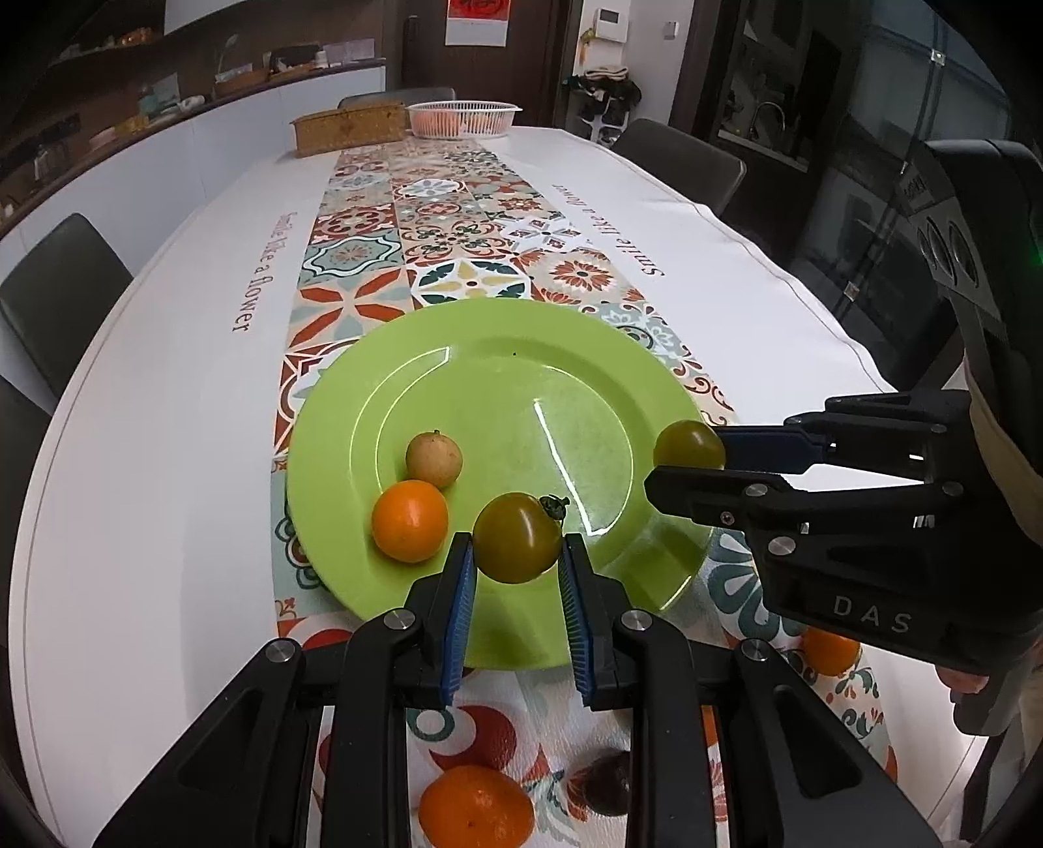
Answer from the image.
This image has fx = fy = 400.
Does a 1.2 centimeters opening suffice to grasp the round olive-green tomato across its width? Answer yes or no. No
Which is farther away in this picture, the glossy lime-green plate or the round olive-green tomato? The glossy lime-green plate
